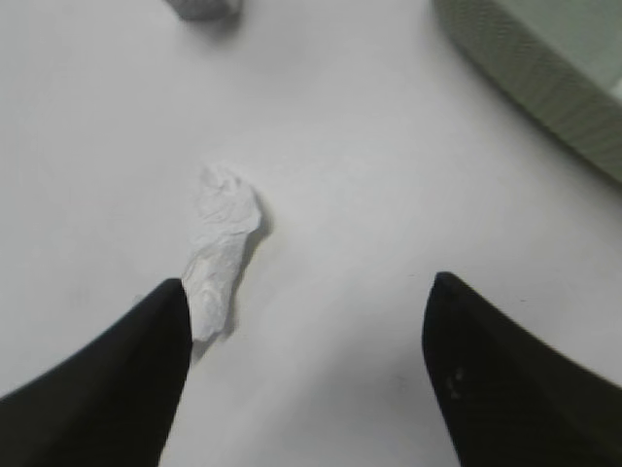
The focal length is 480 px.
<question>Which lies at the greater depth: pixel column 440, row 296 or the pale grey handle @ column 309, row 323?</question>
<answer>no pale grey handle visible</answer>
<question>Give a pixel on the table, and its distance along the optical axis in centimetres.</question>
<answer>column 307, row 291, 28.1 cm</answer>
